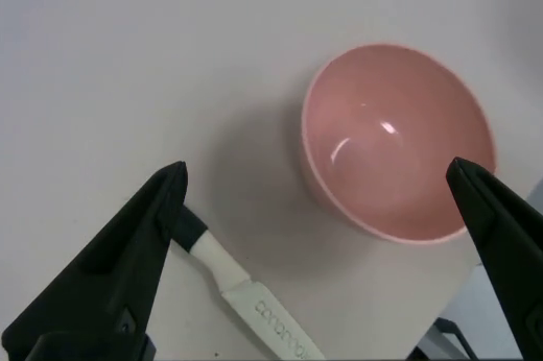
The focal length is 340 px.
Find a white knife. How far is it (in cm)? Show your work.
Pixel: (249, 296)
Edge pixels: (230, 303), (255, 281)
Span in pixels = √((255 − 230)² + (303 − 281)²) = 33 px
Actual span ≈ 2.3 cm
Distance = focal length × actual span ÷ span in pixels = 340 × 2.3 ÷ 33 = 23.7 cm
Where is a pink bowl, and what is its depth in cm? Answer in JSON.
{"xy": [393, 116], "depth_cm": 29.5}
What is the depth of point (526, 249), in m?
0.086
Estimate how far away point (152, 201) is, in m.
0.102
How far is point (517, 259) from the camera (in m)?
0.090
